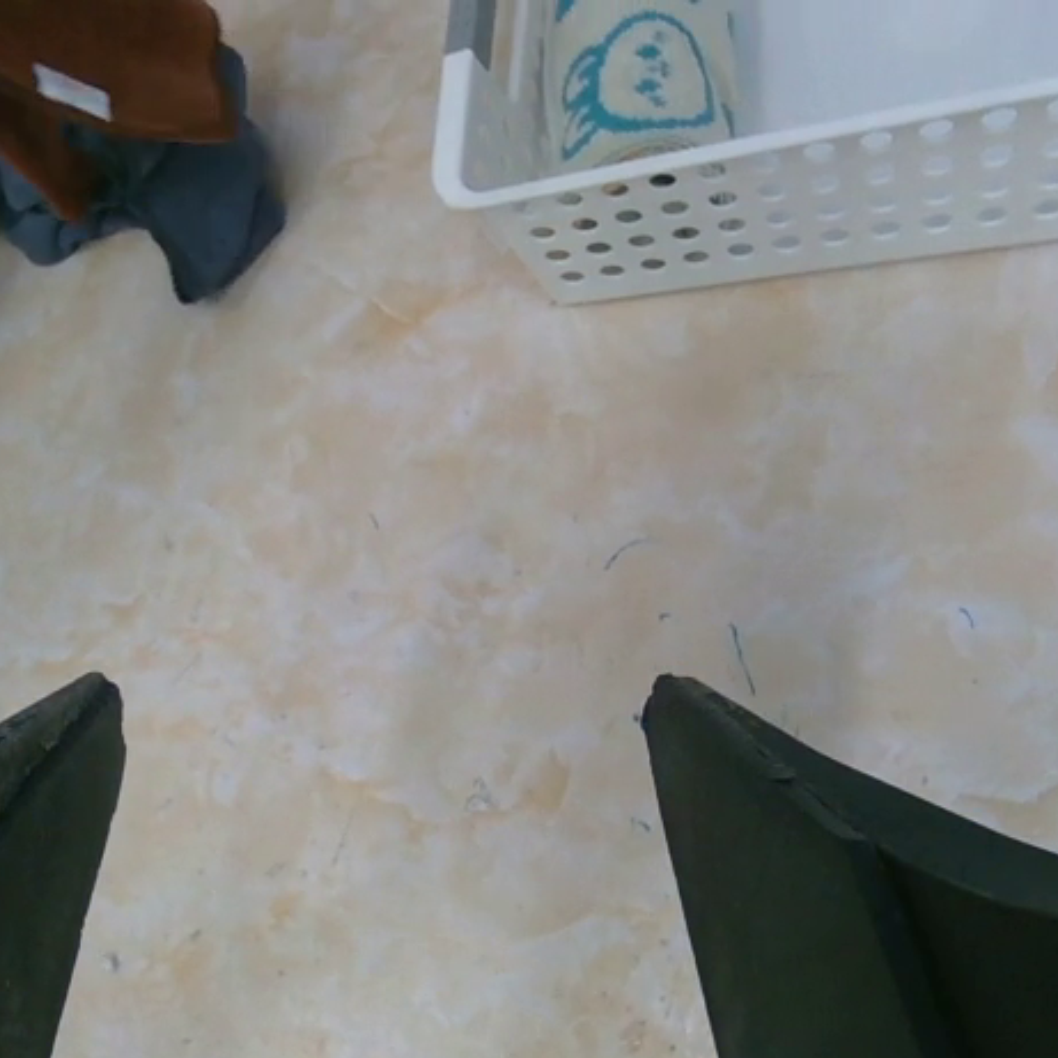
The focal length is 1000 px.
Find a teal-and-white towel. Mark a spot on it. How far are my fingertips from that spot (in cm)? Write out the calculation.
Where the fingertips would meet: at (392, 694), depth ≈ 14.9 cm
Teal-and-white towel: at (636, 69), depth ≈ 31.6 cm
Forward = object depth − fingertip depth = 31.6 − 14.9 = 16.7 cm
Right of the fingertips ≈ 7.4 cm
Down from the fingertips ≈ -17.6 cm
Straight-line distance = √(forward² + right² + down²) = √(16.7² + 7.4² + (-17.6)²) = 25.4 cm
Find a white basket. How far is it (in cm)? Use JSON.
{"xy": [967, 125], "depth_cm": 26.0}
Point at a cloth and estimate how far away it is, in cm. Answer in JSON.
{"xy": [191, 193], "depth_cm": 44.9}
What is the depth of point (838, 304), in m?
0.337
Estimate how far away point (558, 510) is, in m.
0.364
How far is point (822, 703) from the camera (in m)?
0.304
